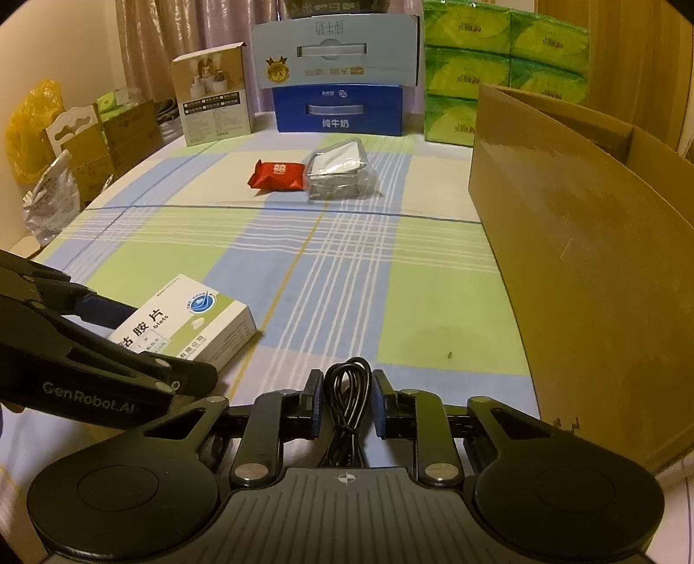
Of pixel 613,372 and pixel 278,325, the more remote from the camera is pixel 278,325.
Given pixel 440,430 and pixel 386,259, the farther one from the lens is pixel 386,259.
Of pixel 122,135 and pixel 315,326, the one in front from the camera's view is pixel 315,326.
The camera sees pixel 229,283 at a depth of 24.0 cm.
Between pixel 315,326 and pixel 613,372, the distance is 16.7 cm.
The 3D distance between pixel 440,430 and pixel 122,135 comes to 133.9 cm.
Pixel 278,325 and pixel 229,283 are 6.4 cm apart.
